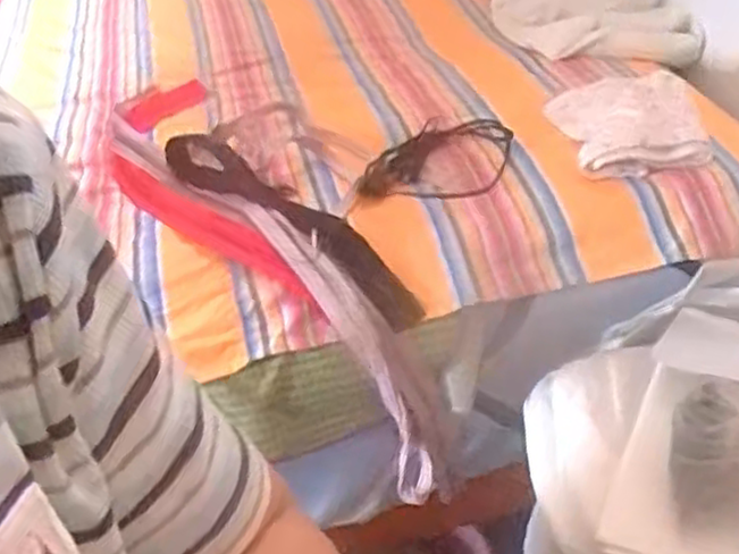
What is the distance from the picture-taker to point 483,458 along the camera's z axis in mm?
739

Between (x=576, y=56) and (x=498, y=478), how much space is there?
501mm

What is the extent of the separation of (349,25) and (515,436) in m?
0.668

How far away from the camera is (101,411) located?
277 mm

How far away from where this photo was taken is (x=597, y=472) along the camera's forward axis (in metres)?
0.602

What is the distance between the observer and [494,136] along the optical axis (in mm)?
790

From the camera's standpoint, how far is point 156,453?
0.296 m

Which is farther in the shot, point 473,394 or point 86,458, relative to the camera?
point 473,394

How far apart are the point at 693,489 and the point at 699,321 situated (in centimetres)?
19.9

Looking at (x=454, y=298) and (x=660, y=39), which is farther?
(x=660, y=39)

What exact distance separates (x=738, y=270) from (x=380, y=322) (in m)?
0.313

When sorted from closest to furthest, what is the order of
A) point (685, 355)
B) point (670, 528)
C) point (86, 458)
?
point (86, 458) → point (670, 528) → point (685, 355)

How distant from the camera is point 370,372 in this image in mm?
654

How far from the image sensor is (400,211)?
70.6 cm

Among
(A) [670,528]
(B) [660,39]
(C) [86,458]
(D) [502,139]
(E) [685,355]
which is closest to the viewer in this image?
(C) [86,458]

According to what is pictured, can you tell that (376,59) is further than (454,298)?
Yes

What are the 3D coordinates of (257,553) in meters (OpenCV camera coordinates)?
(-0.047, 0.116, 0.347)

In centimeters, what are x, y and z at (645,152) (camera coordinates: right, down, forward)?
(24.7, -11.1, 70.5)

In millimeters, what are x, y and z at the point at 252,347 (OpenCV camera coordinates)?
(-93, 57, 657)

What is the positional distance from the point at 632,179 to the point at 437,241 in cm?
19.1

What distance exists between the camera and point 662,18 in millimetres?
912

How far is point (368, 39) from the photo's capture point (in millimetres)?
1084

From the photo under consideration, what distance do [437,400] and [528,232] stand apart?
0.540 feet
